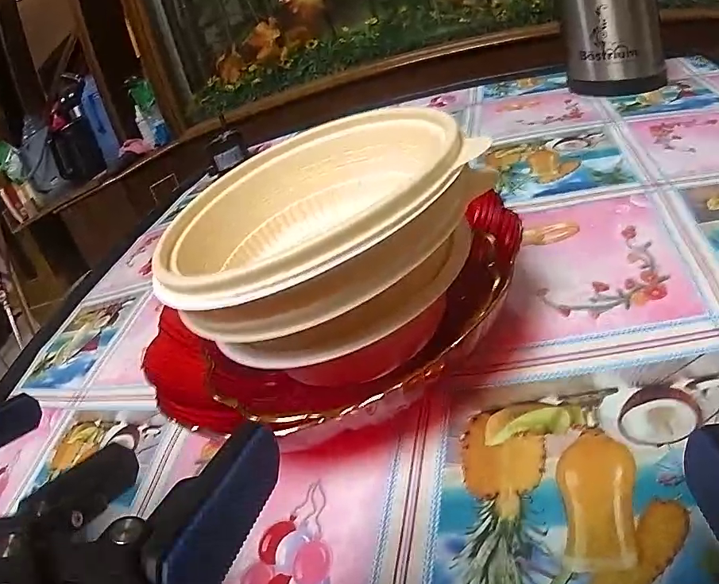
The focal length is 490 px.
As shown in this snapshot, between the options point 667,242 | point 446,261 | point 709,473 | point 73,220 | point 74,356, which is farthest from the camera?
point 73,220

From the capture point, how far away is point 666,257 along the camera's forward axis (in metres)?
0.23

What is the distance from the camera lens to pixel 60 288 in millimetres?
2032

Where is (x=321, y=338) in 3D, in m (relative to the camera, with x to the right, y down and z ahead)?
(-0.014, 0.017, 0.175)

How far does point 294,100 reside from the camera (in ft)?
4.52

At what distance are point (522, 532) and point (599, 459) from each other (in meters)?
0.04

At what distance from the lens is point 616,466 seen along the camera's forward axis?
149 mm

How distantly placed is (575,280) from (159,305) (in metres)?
0.34

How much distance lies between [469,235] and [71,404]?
0.33 metres

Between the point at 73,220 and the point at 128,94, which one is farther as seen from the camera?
the point at 73,220

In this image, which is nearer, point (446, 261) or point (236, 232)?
point (446, 261)

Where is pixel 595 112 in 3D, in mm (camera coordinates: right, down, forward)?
(234, -187, 434)

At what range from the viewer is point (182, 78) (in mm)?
1492

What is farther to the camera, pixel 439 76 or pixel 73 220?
pixel 73 220

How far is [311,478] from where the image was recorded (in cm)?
20.1

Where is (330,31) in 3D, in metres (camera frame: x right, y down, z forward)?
(-0.125, -0.770, 1.323)

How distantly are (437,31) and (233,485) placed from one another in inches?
55.40

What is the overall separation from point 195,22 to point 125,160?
0.53 m

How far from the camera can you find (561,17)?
47.2 centimetres

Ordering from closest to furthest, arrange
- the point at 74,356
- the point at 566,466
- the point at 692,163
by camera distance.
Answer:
the point at 566,466 < the point at 692,163 < the point at 74,356

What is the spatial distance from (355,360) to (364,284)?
0.119ft

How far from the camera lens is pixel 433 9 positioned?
4.017 feet

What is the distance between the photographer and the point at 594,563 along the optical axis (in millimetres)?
125
